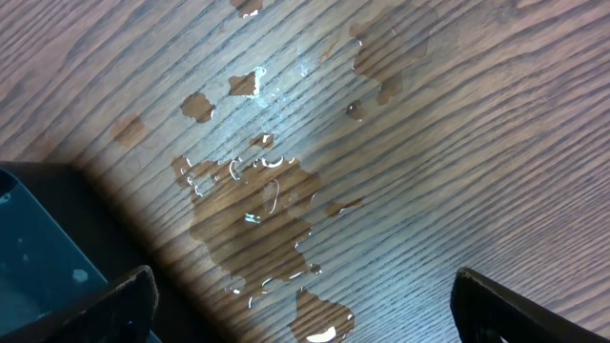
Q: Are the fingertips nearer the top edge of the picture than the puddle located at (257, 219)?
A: no
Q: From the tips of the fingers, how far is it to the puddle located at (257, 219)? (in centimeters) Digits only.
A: 8.9
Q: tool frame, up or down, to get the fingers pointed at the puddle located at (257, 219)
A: down
